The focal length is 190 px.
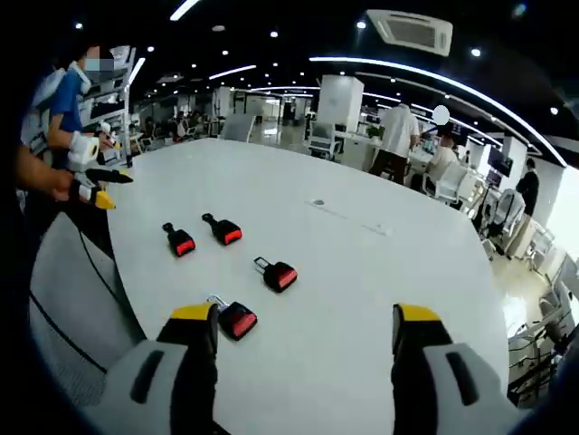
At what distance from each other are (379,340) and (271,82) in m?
3.75

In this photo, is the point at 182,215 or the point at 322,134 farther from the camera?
the point at 322,134

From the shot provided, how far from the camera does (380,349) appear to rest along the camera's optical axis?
11.2cm

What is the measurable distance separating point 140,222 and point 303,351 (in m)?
0.24

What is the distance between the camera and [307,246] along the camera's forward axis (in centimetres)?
18.6

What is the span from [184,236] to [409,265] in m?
0.23

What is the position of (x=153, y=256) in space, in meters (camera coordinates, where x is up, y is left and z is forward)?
(-0.036, 0.152, 0.157)

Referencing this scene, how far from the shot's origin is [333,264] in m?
0.17

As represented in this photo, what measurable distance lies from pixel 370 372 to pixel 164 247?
22.6cm

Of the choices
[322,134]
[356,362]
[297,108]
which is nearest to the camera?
[356,362]

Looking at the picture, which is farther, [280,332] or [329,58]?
[329,58]

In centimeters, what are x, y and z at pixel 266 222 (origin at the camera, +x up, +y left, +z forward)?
(-0.1, 3.3, 20.5)

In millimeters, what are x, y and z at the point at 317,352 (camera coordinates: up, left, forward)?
(-94, -14, 115)

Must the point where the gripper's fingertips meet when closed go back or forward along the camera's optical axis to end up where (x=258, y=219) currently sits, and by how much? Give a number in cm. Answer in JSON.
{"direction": "forward", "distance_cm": 8.3}

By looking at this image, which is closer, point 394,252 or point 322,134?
point 394,252

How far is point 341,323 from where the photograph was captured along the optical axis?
0.13 m

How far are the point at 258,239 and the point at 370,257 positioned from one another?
11.4 cm

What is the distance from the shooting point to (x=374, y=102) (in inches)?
105.79

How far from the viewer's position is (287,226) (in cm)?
20.3

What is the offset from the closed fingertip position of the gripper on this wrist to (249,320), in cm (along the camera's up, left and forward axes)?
(-1.2, 4.0, 0.0)

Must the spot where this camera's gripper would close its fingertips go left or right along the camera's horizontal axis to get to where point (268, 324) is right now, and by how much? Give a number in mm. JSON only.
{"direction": "left", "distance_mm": 26}

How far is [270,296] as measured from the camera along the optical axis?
14.5 centimetres

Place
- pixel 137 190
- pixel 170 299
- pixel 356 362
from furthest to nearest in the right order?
pixel 137 190, pixel 170 299, pixel 356 362

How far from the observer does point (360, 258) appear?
177mm

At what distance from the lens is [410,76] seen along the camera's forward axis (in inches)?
74.25

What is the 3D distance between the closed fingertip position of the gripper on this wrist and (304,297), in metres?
0.02

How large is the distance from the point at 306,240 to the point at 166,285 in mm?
145
